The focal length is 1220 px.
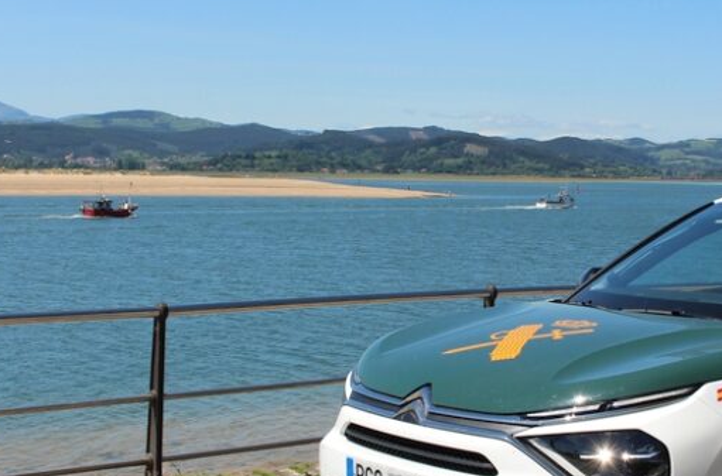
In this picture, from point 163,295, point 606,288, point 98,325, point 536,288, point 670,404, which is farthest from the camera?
point 163,295

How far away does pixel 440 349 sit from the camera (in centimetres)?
458

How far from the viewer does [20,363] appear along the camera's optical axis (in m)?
28.0

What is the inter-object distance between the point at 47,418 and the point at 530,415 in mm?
15373

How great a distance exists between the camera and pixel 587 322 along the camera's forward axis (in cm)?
465

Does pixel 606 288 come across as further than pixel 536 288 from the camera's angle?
No

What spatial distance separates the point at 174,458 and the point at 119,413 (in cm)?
1183

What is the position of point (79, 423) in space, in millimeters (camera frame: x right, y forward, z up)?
(-3945, 17180, -2599)

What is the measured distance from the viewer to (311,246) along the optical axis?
79115mm

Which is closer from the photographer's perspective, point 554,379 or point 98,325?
point 554,379

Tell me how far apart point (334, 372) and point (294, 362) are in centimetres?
184

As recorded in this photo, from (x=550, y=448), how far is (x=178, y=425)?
13.4 meters

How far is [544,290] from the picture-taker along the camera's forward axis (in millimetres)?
7868

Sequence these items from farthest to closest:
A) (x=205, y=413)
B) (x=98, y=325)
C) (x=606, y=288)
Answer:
(x=98, y=325) → (x=205, y=413) → (x=606, y=288)

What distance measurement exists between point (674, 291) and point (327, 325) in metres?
28.0

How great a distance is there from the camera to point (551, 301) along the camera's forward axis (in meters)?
5.42

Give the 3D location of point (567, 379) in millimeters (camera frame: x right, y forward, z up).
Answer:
(673, 3972, -461)

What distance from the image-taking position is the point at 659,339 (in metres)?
4.23

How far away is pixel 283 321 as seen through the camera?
34.1 m

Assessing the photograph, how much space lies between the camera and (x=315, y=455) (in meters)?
10.1

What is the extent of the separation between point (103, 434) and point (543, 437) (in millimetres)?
13101

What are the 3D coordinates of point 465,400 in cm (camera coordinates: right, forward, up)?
(35, 408, -54)
